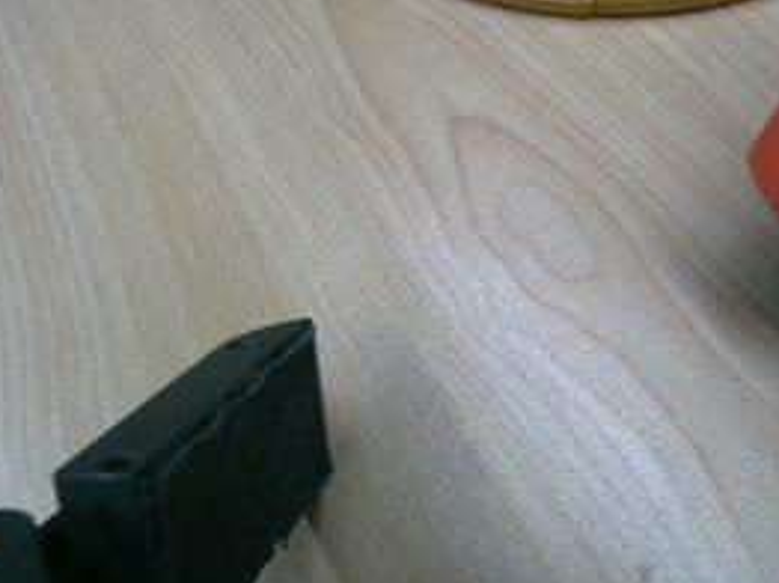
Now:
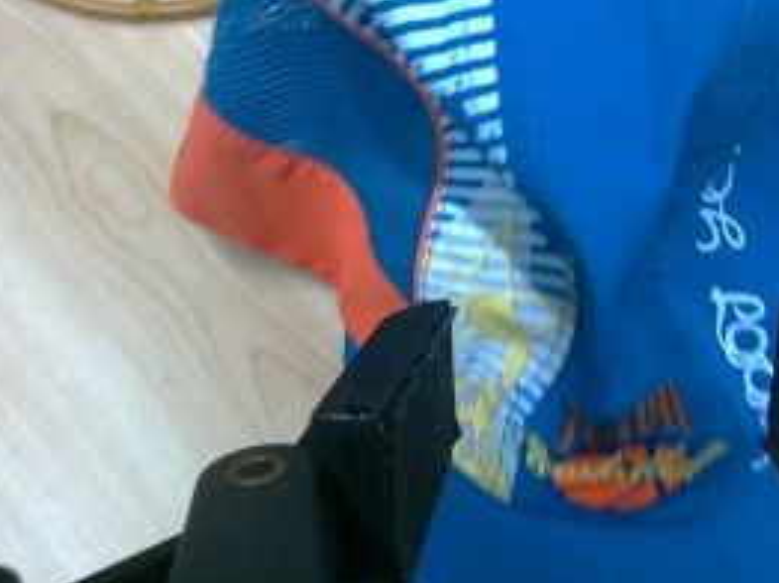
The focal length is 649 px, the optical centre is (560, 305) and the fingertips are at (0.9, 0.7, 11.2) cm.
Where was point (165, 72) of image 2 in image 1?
[620, 75]
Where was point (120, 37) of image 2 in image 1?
[555, 33]
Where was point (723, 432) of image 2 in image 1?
out of view
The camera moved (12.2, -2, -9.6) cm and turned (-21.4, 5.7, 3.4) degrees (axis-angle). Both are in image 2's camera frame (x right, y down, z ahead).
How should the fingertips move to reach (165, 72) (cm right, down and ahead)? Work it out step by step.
In image 1: (620, 75)
Lens distortion: small
Corrected for the turn = (620, 75) rotated by (21.4, -5.7, -3.4) degrees = (536, -258)
Disparity in x = 536 − 165 = 371 px
Pixels from centre = 536 − 560 = -24 px
Depth = (focal length × move right − pixels from centre × move ahead) / disparity = (649 × 12.2 − (-24) × (-9.6)) / 371 = (7917.8 − 230.4) / 371 = 7687.4 / 371 = 20.7 cm
Right of the camera ≈ -12.8 cm
Down from the camera ≈ -7.5 cm
From the fingertips = (right, down, depth) − fingertips = (-12.8, -7.5, 20.7) − (0.9, 0.7, 11.2) = (-13.7, -8.2, 9.5) cm
Between the fingers? no
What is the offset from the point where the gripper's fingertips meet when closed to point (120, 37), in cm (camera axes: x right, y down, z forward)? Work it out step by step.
In image 1: (555, 33)
Lens distortion: small
Corrected for the turn = (555, 33) rotated by (21.4, -5.7, -3.4) degrees = (449, -326)
Disparity in y = -326 − 37 = -363 px
Pixels from centre = -326 − 305 = -631 px
Depth = (focal length × move down − pixels from centre × move ahead) / disparity = (649 × (-2) − (-631) × (-9.6)) / (-363) = (-1298 − 6057.6) / (-363) = -7355.6 / (-363) = 20.3 cm
Right of the camera ≈ -13.9 cm
Down from the camera ≈ -8.5 cm
From the fingertips = (right, down, depth) − fingertips = (-13.9, -8.5, 20.3) − (0.9, 0.7, 11.2) = (-14.8, -9.2, 9.1) cm
Between the fingers? no
